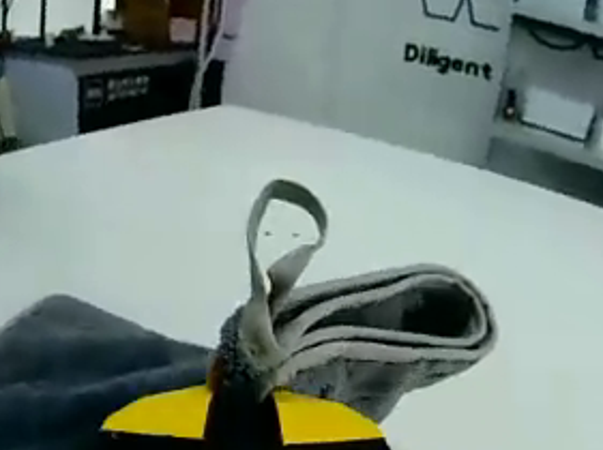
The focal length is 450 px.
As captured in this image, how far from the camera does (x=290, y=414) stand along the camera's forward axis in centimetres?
9.6

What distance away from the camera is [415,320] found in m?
0.145

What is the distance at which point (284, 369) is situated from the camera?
4.08 inches

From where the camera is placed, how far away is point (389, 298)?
136mm

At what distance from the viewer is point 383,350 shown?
11.9 cm

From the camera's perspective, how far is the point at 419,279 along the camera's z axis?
14.1cm
